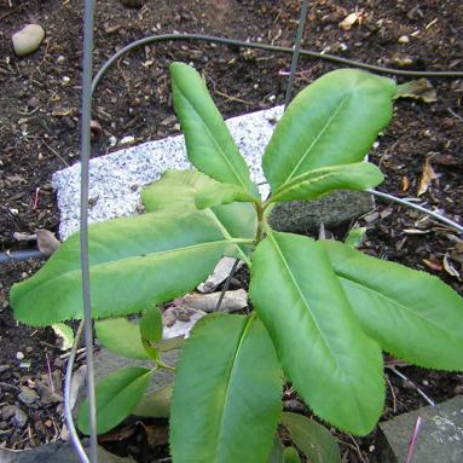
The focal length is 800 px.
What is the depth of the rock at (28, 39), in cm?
90.8
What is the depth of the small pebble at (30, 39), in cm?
90.8
